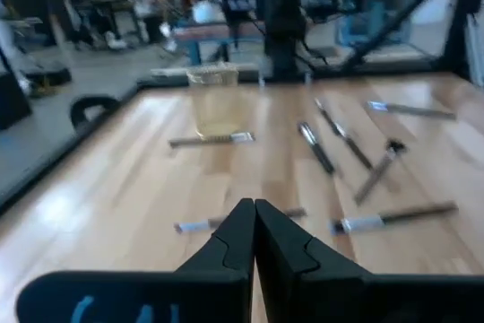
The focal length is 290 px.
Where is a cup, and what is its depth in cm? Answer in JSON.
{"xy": [212, 79], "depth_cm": 46.8}
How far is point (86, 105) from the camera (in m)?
0.61
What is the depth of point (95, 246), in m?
0.31
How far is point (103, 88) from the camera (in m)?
3.38
